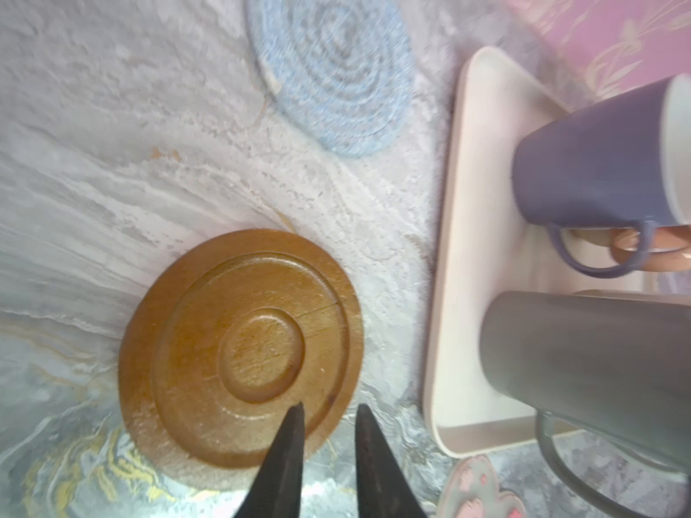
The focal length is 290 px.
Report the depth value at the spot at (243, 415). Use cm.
13.2 cm
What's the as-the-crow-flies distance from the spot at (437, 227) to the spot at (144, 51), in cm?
18.3 cm
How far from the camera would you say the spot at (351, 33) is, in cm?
16.0 cm
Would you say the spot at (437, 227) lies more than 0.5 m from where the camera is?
No
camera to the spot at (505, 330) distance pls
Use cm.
21.5 cm
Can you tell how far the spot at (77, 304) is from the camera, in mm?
106 mm
